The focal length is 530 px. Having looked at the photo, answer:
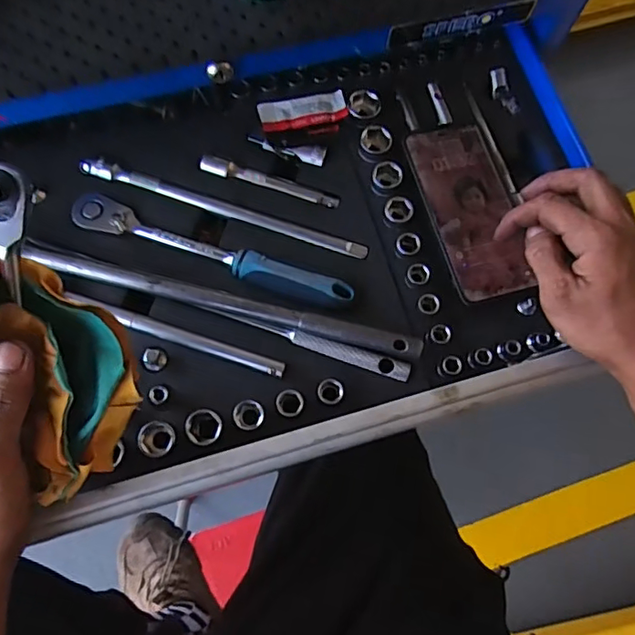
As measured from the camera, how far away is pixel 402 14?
436 mm

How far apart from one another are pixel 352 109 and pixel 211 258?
192 mm

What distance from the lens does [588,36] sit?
234.2 cm

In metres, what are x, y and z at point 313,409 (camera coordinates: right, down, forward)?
(-0.003, 0.069, 0.401)

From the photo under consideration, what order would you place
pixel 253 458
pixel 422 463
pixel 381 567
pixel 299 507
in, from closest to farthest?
pixel 253 458 → pixel 381 567 → pixel 299 507 → pixel 422 463

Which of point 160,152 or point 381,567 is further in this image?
point 160,152

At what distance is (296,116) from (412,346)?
23.6 centimetres

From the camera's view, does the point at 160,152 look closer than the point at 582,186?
No

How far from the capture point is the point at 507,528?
1.186 meters

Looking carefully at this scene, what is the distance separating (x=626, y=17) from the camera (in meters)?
2.160

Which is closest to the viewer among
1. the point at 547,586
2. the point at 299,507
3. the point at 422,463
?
the point at 299,507

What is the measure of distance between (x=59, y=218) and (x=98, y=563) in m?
0.979

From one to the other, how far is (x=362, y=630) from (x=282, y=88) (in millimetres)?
461

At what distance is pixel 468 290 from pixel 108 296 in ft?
0.951

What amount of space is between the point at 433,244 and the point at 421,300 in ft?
0.160

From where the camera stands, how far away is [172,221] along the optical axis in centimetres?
45.1

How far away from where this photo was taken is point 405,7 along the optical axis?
43.6cm

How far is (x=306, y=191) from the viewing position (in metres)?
0.471

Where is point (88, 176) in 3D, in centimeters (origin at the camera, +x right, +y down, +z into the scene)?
(-19.7, -12.1, 45.9)

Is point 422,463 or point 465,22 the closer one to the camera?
point 465,22

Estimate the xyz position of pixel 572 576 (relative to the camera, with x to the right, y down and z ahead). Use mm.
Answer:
(526, 534, 1102)

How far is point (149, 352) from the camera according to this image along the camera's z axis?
0.406 metres

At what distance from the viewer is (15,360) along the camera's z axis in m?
0.281
